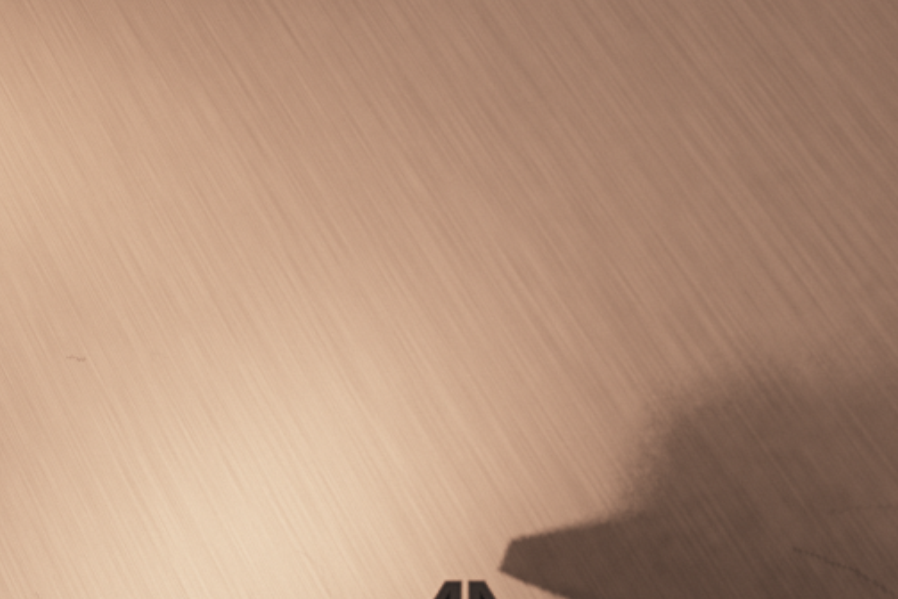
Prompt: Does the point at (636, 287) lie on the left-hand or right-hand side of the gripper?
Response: right

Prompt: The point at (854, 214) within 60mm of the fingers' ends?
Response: nope

